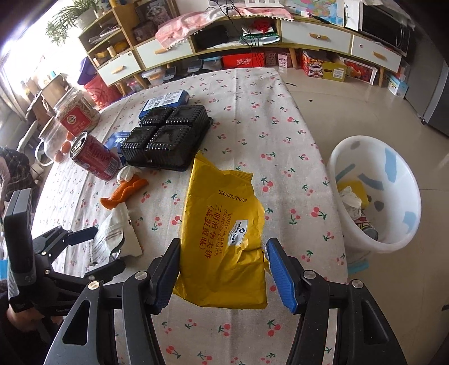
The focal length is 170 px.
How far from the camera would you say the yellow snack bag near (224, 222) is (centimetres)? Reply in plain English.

The estimated depth of the yellow snack bag near (224, 222) from the camera is 12.3 centimetres.

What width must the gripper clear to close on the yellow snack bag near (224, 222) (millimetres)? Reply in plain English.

Side to side, the width of the yellow snack bag near (224, 222) is about 56 millimetres.

